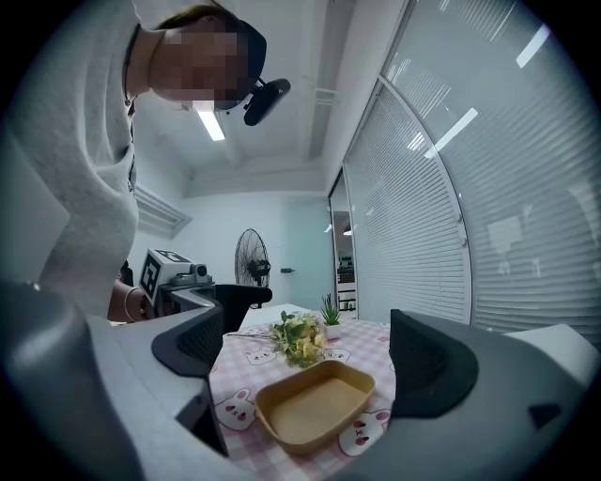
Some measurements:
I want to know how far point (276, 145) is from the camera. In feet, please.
8.3 feet
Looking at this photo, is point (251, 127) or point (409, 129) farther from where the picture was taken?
point (251, 127)
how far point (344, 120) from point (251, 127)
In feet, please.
5.3 feet
